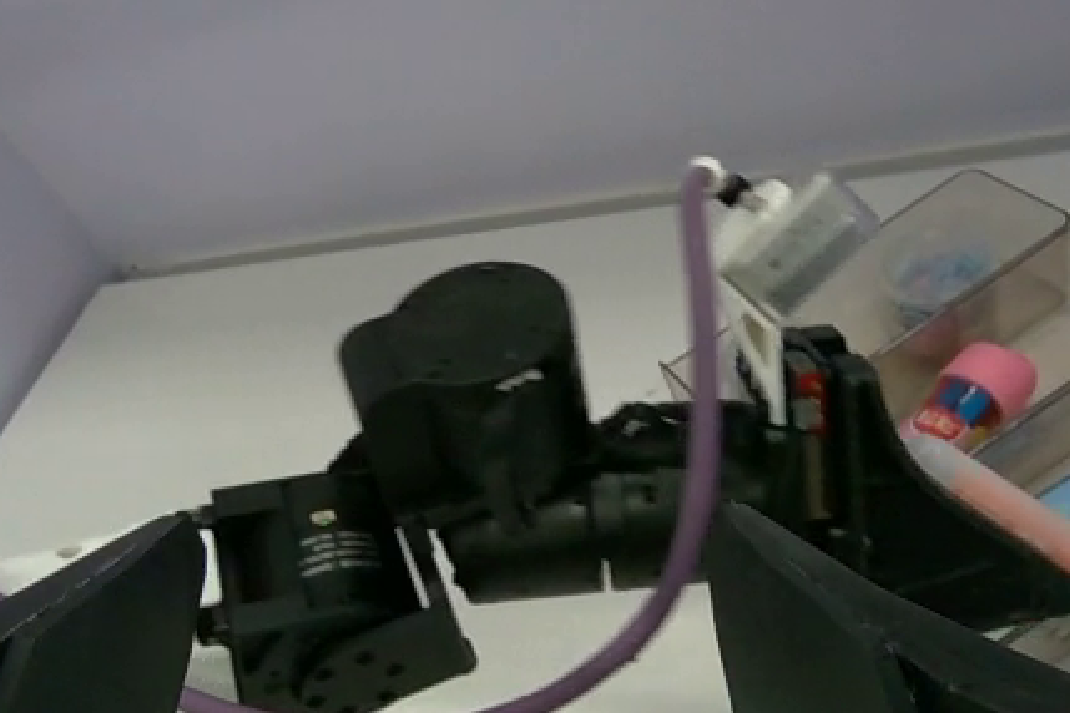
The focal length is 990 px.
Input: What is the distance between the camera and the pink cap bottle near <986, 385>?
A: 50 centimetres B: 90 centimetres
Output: A: 50 centimetres
